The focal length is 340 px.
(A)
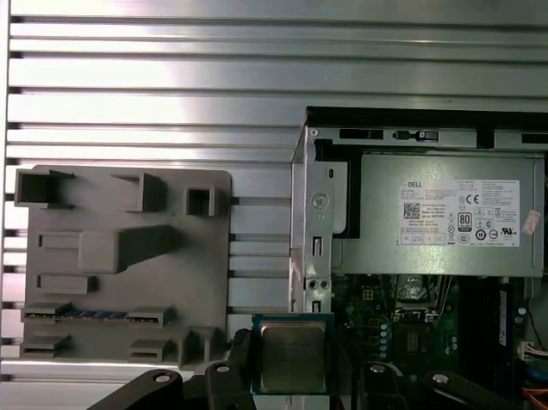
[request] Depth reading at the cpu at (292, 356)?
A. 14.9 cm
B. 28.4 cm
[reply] A.
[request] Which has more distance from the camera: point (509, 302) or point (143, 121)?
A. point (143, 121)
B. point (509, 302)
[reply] A.
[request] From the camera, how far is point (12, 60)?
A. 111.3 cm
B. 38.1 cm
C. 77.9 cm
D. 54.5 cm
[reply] B.
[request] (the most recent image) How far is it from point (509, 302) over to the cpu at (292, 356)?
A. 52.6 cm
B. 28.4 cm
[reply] B.
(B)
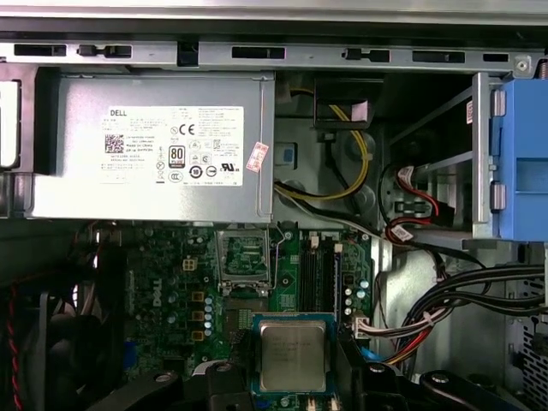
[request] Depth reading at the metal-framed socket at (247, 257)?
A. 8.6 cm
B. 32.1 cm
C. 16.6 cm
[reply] B.
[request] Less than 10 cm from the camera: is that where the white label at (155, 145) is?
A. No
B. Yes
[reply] A.
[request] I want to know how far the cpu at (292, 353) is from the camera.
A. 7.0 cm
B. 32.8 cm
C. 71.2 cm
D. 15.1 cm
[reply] D.
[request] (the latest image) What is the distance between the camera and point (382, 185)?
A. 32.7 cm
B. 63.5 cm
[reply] A.
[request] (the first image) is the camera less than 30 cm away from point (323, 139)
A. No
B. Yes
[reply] B.
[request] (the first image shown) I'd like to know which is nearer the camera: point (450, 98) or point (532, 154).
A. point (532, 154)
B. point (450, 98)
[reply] A.
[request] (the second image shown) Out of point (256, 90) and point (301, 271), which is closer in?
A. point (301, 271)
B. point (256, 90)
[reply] B.
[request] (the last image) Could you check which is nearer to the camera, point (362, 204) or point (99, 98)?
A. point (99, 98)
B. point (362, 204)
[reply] A.
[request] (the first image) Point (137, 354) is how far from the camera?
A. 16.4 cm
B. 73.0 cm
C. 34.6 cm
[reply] C.
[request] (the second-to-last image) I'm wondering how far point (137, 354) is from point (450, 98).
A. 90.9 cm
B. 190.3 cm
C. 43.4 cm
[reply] C.
